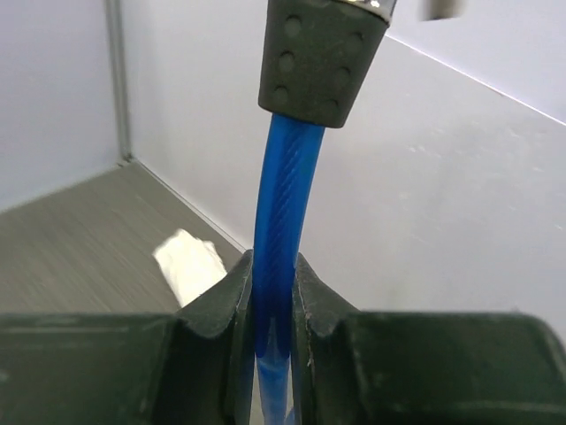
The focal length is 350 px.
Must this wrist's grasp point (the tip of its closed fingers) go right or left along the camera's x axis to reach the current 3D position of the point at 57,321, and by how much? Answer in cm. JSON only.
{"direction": "left", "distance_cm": 2.0}

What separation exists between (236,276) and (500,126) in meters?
0.48

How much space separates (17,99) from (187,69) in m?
0.38

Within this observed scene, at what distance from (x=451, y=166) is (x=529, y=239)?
0.485 feet

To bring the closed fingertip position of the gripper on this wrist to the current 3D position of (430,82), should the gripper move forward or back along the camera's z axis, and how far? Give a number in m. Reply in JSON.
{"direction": "forward", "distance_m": 0.331}

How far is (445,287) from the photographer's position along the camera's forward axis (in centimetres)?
59.9

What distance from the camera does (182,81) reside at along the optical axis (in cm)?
78.6

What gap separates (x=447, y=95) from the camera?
0.47m

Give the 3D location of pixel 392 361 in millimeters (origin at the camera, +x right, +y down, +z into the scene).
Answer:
(10, 13, 32)

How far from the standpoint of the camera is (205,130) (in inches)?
31.92

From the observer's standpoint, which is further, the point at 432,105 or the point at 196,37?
the point at 196,37

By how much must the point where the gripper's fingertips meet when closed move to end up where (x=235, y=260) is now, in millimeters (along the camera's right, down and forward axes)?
(-105, 94, 731)

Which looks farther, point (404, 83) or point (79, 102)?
point (79, 102)

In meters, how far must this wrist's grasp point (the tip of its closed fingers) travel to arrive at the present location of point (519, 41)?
0.44

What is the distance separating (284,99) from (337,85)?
0.01 metres

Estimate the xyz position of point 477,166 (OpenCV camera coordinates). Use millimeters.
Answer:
(281, -70, 488)

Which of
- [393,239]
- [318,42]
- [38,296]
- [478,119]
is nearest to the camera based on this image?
[318,42]

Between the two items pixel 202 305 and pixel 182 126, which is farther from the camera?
pixel 182 126

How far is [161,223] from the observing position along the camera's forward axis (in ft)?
2.98

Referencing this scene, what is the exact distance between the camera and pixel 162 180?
102.6cm

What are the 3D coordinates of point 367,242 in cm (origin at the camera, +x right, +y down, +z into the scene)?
(17.0, 4.9, 66.3)

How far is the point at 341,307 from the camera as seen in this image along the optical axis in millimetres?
86

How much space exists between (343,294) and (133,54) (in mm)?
771

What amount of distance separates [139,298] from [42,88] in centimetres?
52.5

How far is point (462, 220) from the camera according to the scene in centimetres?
53.3

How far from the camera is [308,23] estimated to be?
2.49 inches

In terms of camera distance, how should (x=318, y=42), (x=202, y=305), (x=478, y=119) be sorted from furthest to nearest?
(x=478, y=119)
(x=202, y=305)
(x=318, y=42)
